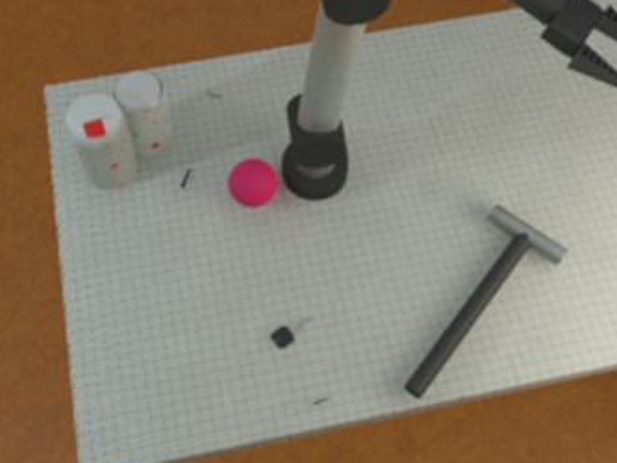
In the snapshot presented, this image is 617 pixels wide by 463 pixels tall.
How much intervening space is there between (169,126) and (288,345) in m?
0.34

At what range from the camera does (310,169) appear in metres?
1.26

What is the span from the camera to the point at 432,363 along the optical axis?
117.5 centimetres

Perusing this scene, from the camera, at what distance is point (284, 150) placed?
1298mm

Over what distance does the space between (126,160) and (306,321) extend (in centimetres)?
31.9

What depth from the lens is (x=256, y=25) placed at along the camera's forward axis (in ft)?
7.77

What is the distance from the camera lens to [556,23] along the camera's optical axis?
1174 millimetres

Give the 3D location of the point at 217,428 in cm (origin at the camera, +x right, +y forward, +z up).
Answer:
(-10.9, 116.2, -23.5)

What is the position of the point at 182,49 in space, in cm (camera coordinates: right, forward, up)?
(-31.3, 233.2, 45.3)

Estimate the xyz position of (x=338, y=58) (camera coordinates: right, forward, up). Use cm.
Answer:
(3.3, 103.8, 19.1)

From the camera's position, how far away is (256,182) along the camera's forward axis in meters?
1.24

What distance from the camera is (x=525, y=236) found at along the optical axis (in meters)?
1.25

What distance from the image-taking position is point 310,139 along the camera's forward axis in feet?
3.85

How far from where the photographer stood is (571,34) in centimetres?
117.2
